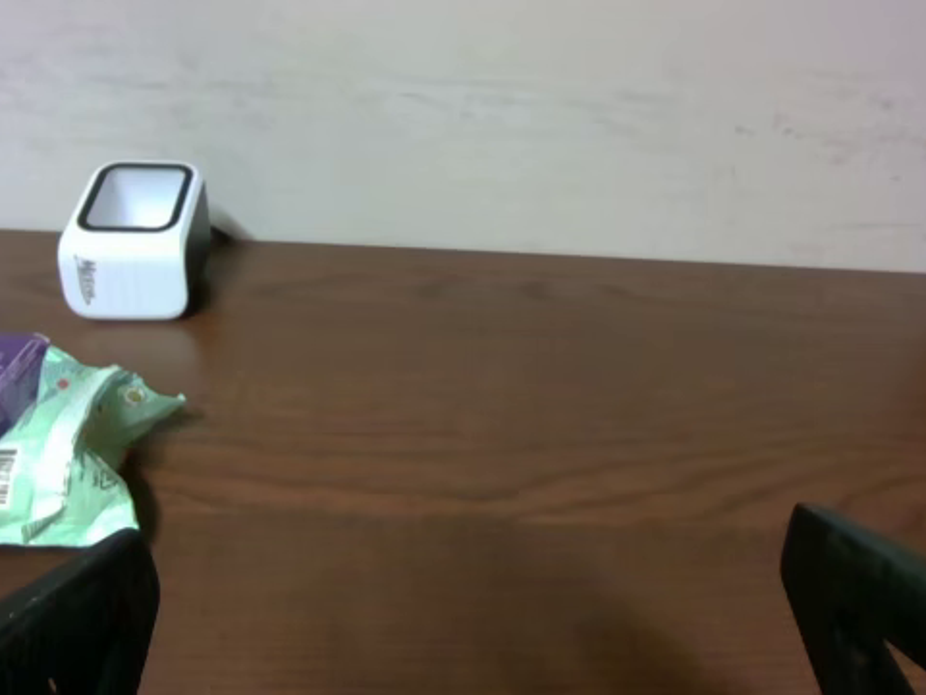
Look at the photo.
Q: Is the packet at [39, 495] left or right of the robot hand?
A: My answer: left.
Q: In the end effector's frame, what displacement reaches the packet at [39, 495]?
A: You'd move 17.9cm to the left, 9.9cm down and 14.4cm forward.
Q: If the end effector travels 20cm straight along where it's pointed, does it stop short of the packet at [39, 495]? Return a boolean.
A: false
